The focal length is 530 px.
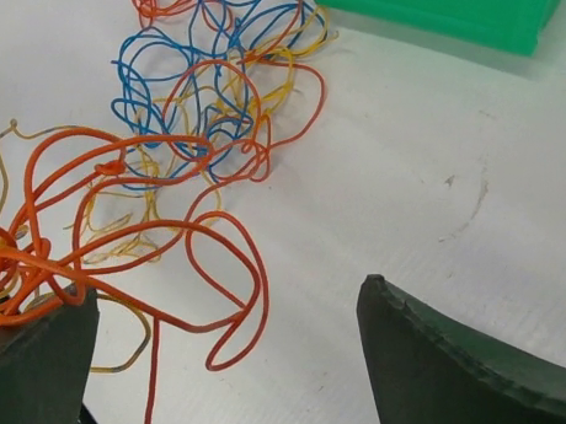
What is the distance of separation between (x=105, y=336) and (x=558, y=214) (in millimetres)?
265

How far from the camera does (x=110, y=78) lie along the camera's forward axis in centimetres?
39.6

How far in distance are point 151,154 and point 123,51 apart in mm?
81

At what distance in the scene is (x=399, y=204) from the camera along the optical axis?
271 millimetres

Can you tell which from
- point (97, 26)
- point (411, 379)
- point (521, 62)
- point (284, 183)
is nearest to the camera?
point (411, 379)

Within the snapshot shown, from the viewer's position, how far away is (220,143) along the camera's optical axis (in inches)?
13.01

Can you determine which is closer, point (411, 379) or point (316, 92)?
point (411, 379)

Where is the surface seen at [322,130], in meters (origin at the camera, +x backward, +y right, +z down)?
(-0.302, 0.021, -0.046)

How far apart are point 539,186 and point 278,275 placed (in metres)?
0.133

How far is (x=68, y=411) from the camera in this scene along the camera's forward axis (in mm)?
115

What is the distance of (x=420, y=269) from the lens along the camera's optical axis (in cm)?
25.8

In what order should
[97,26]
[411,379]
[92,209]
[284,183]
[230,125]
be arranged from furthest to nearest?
[97,26] > [92,209] > [230,125] > [284,183] > [411,379]

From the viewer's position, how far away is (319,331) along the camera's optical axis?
0.888ft

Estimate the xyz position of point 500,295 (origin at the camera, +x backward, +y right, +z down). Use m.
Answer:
(-0.240, 0.094, 0.037)

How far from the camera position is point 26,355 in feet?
0.301

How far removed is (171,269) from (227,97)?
0.379 ft

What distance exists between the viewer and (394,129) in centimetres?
28.4

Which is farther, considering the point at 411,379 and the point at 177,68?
the point at 177,68

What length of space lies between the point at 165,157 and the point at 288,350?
15.5 centimetres

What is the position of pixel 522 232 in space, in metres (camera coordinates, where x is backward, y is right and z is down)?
(-0.244, 0.105, 0.009)

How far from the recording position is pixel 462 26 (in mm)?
251

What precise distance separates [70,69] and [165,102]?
118 mm
